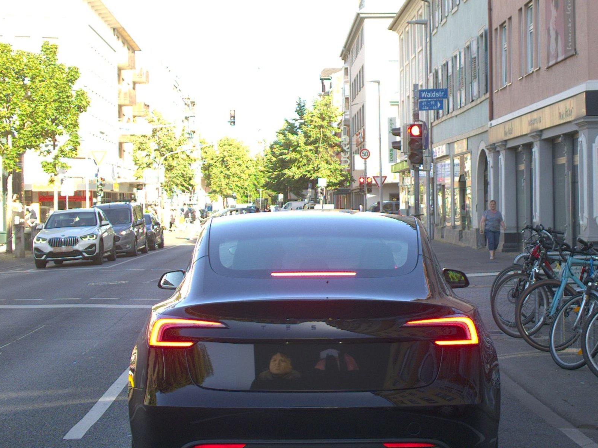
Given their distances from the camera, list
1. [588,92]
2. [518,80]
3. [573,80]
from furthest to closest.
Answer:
[518,80], [573,80], [588,92]

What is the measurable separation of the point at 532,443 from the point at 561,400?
1820 mm

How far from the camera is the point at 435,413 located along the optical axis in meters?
5.68

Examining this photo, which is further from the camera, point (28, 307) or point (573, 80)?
point (573, 80)

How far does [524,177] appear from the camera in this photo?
37.1 metres

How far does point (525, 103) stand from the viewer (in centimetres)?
3586

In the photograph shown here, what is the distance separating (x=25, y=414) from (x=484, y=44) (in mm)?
34702

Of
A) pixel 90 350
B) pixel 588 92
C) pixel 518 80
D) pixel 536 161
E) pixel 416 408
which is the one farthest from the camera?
pixel 518 80

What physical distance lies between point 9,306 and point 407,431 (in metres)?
14.7

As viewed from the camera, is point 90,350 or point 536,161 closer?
point 90,350

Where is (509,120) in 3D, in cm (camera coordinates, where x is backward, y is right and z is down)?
(-3808, 627, -306)

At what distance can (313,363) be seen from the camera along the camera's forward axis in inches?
227

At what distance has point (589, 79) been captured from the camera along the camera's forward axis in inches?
1109

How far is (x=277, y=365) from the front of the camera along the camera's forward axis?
18.9ft

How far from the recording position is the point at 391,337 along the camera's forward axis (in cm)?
586

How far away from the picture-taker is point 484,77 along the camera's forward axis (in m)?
42.5

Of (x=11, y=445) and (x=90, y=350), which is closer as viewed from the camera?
(x=11, y=445)

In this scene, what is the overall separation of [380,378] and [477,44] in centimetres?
4034

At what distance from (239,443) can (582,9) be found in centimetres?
2455

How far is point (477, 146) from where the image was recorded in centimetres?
4492

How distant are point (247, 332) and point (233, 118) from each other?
59.4 meters

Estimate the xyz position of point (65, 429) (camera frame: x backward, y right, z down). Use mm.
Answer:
(-8624, -1568, 1374)

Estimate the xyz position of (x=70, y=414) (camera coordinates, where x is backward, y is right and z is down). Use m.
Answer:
(-9.31, -1.66, 1.37)
